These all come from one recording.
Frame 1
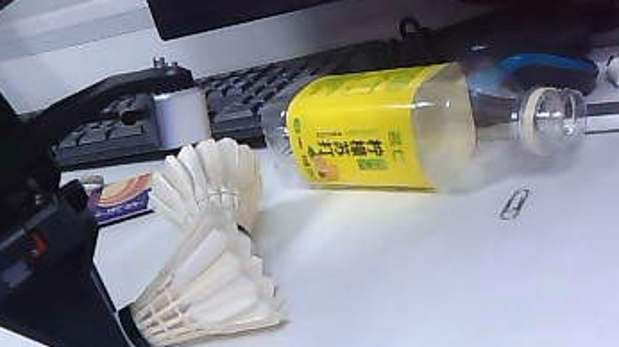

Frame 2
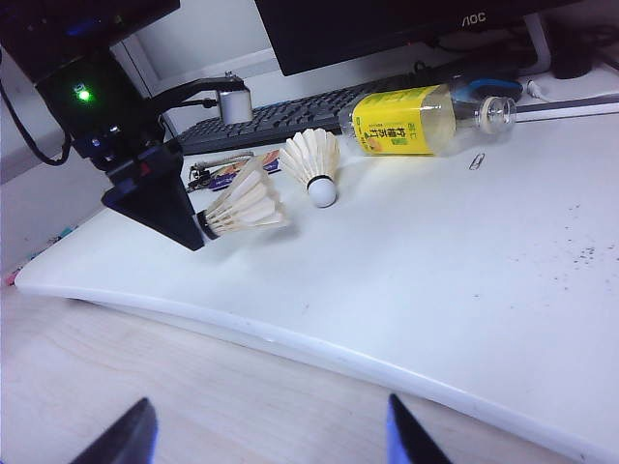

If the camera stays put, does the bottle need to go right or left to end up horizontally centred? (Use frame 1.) left
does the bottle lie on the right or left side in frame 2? right
